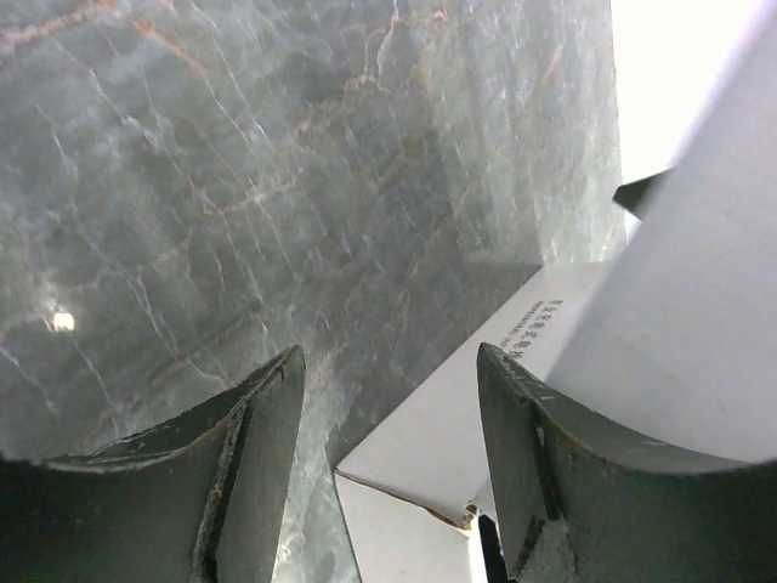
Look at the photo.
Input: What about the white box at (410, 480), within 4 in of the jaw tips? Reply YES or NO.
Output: YES
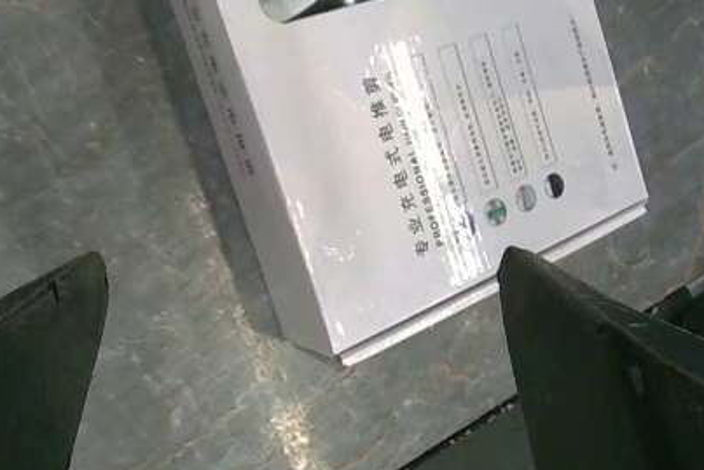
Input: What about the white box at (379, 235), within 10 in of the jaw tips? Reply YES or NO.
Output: YES
